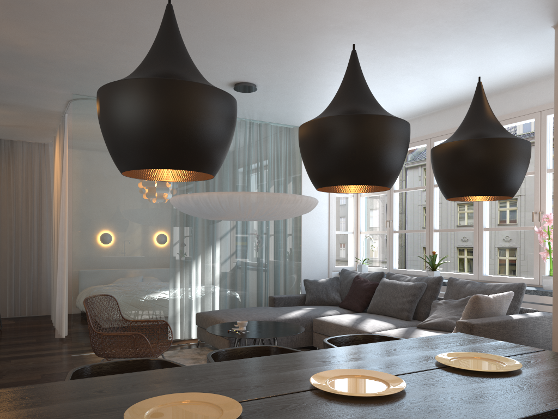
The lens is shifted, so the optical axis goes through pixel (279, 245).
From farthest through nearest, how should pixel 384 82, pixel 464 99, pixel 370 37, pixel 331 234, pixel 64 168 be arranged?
pixel 331 234 > pixel 64 168 > pixel 464 99 > pixel 384 82 > pixel 370 37

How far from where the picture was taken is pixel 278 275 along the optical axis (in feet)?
20.8

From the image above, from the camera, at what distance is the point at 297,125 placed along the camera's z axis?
6.43m

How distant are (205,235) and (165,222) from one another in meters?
0.51

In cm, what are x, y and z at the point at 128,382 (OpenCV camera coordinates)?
(-57, 52, 183)

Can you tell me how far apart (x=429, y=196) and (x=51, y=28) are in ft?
13.9

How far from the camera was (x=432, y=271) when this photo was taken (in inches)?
215

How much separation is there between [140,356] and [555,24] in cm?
421

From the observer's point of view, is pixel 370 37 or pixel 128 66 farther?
pixel 128 66

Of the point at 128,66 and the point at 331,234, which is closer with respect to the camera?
the point at 128,66

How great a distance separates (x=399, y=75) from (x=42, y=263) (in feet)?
20.0

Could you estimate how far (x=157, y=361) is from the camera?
7.34 ft

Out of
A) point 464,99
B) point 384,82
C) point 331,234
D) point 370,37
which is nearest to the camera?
point 370,37

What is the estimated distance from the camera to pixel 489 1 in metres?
3.13

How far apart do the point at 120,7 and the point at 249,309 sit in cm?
343

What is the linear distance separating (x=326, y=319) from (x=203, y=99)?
158 inches

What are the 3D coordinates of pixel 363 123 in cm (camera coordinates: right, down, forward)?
(28, -40, 159)

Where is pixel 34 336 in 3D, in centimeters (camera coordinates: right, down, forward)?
(-313, 116, 616)

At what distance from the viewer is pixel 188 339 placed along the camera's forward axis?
18.9 feet

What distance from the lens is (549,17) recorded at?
334 cm

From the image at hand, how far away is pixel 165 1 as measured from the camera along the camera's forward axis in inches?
124

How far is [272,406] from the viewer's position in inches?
61.7
